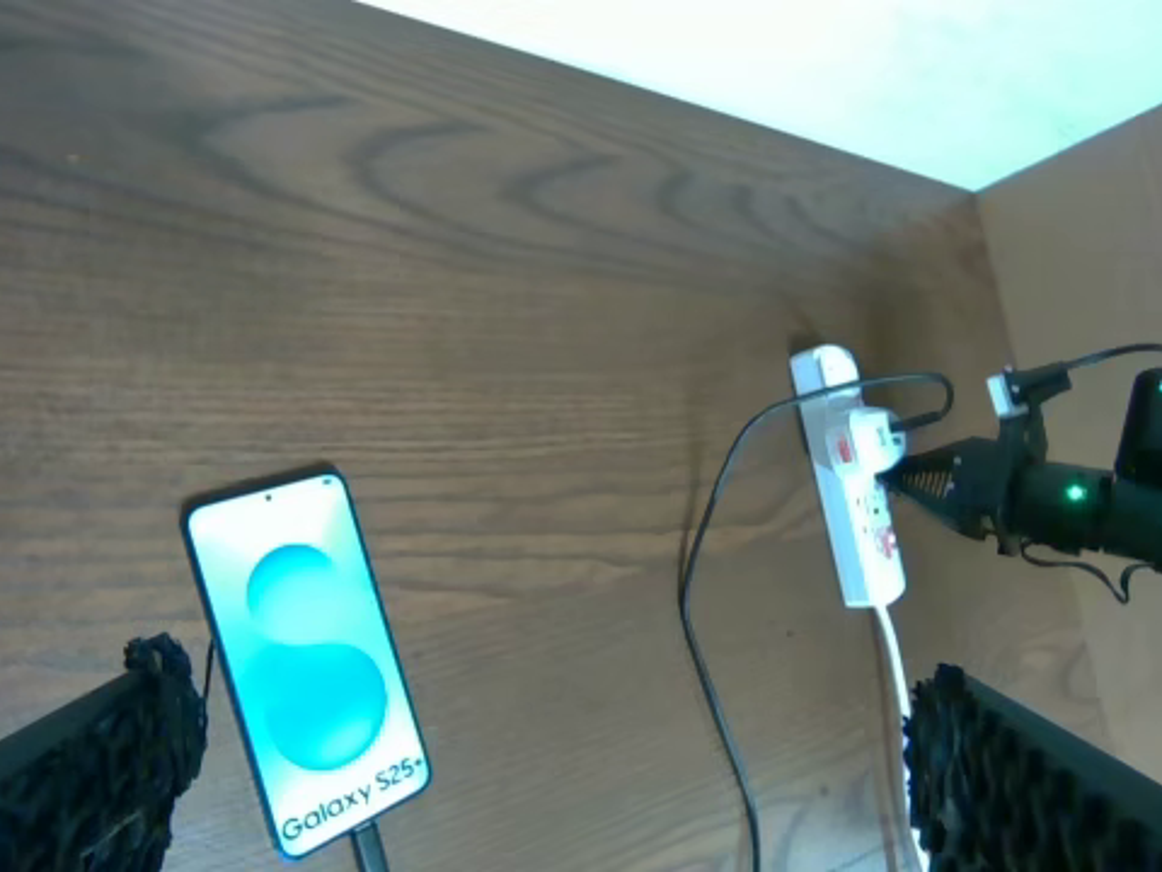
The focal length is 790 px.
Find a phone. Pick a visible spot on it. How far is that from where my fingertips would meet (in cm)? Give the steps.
Where the fingertips would meet: pixel (552, 715), depth ≈ 9.5 cm
Phone: pixel (272, 531), depth ≈ 35.2 cm
Ahead = object depth − fingertip depth = 35.2 − 9.5 = 25.7 cm
Right of the fingertips ≈ -12.8 cm
Down from the fingertips ≈ 0.9 cm
Straight-line distance = √(ahead² + right² + down²) = √(25.7² + (-12.8)² + 0.9²) = 28.7 cm
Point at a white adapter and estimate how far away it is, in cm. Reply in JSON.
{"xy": [848, 427], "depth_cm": 57.7}
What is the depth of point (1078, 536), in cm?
51.5
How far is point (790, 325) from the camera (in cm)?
64.3
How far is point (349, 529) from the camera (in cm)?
37.2
